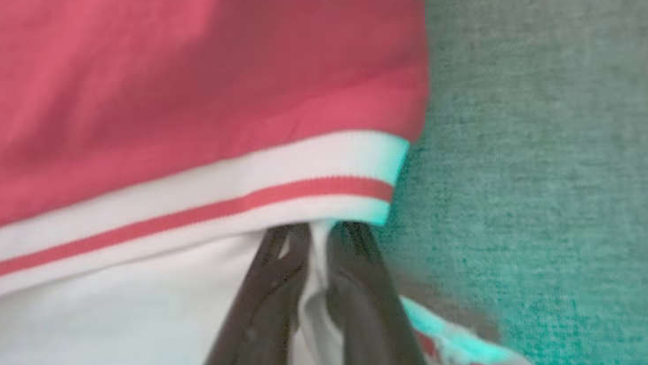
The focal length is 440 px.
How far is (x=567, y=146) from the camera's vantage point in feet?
0.293

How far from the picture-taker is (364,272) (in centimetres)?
7.7

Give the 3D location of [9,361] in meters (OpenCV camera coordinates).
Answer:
(-0.080, 0.046, 0.109)

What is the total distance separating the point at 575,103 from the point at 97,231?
11.0 cm

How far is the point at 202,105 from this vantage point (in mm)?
96

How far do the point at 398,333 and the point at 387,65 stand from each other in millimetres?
54

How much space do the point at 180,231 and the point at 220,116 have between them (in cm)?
2.7

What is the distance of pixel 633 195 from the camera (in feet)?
0.282

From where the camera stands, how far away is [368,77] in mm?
93

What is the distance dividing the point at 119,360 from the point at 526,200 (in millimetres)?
98

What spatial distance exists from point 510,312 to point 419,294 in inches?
0.70

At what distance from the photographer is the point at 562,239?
0.287 feet

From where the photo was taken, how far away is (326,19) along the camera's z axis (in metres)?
0.087

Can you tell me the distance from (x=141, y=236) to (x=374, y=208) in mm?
54

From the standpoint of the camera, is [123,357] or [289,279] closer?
[289,279]

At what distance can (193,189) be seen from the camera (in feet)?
0.328

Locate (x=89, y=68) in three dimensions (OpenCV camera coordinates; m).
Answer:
(-0.051, -0.025, 0.092)

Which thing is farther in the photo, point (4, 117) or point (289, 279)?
point (4, 117)

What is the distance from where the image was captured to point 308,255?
84 millimetres

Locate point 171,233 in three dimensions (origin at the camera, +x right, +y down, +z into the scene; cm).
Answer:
(-3.5, 1.2, 9.9)
